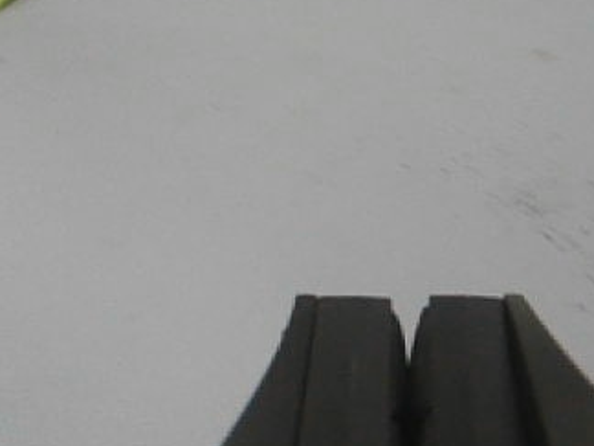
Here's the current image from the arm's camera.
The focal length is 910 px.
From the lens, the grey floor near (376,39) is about 207.2 cm away.
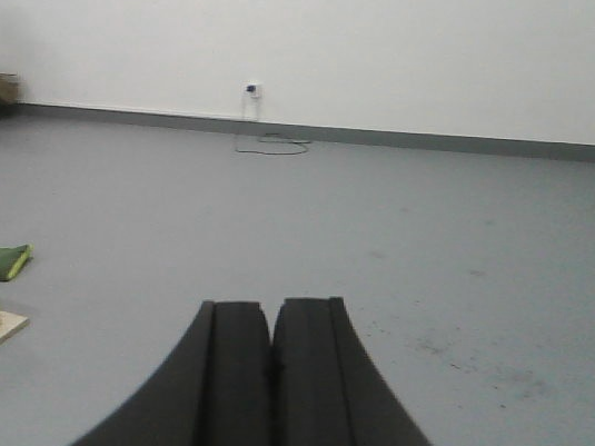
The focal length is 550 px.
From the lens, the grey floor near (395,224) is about 232.6 cm away.
